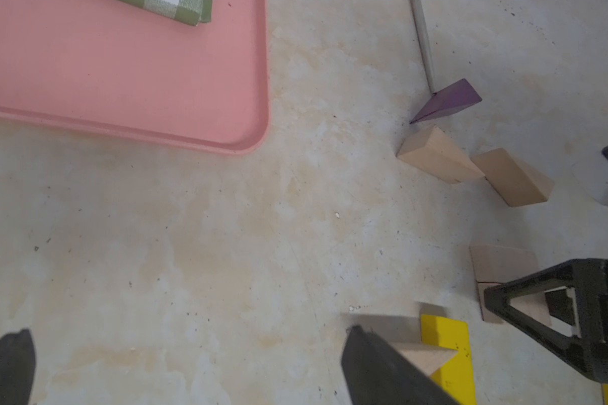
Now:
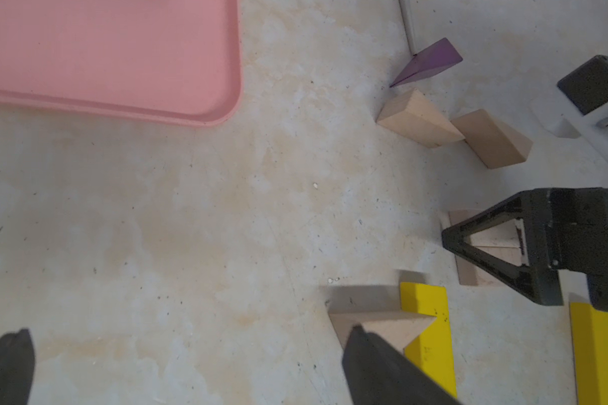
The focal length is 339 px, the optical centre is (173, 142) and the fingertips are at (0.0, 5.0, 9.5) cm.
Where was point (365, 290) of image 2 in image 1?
[385, 320]
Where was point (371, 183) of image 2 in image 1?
[391, 216]
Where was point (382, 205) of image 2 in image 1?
[403, 237]
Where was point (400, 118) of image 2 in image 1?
[421, 154]
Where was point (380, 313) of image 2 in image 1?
[400, 344]
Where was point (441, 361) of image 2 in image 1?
[463, 396]
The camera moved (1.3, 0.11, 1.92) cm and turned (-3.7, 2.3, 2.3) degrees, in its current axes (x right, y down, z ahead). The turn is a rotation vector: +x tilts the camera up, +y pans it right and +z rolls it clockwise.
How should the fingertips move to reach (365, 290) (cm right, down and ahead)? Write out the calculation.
In image 1: (385, 320)
Lens distortion: small
Without the rotation = (385, 320) rotated by (3.7, -2.3, -2.3) degrees = (367, 281)
Shift in y = 281 - 290 = -9 px, too small to triangulate
Depth ≈ 24.4 cm
Right of the camera ≈ 13.8 cm
Down from the camera ≈ 9.9 cm
From the fingertips = (right, down, depth) - fingertips = (13.8, 9.9, 24.4) - (0.0, 5.0, 9.5) = (13.8, 4.9, 14.9) cm
Would the fingertips close on that exact spot? no
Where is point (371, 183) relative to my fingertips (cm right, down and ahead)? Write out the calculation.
In image 1: (391, 216)
Lens distortion: small
Without the rotation = (391, 216) rotated by (3.7, -2.3, -2.3) degrees = (372, 184)
Shift in x = 372 - 371 = 1 px, too small to triangulate
Depth ≈ 27.0 cm
Right of the camera ≈ 15.7 cm
Down from the camera ≈ 3.0 cm
From the fingertips = (right, down, depth) - fingertips = (15.7, 3.0, 27.0) - (0.0, 5.0, 9.5) = (15.7, -2.0, 17.5) cm
Would the fingertips close on that exact spot? no
